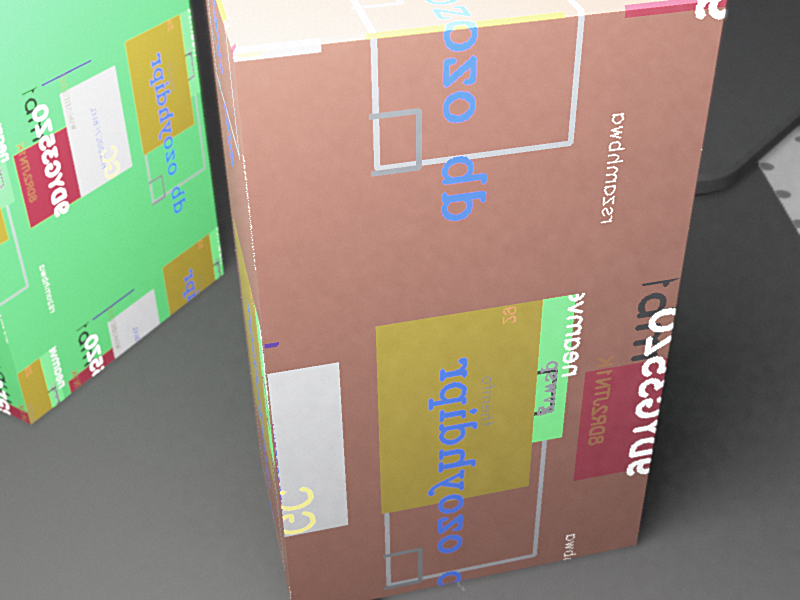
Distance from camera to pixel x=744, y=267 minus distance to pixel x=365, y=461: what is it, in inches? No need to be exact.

roughly 6 inches

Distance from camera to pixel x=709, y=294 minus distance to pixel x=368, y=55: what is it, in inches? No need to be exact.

roughly 8 inches

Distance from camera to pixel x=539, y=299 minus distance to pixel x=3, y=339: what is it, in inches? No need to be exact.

roughly -3 inches

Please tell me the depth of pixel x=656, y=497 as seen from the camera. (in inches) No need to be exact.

roughly 13 inches

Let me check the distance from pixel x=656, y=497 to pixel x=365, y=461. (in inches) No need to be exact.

roughly 4 inches

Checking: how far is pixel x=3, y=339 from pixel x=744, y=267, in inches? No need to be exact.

roughly 10 inches

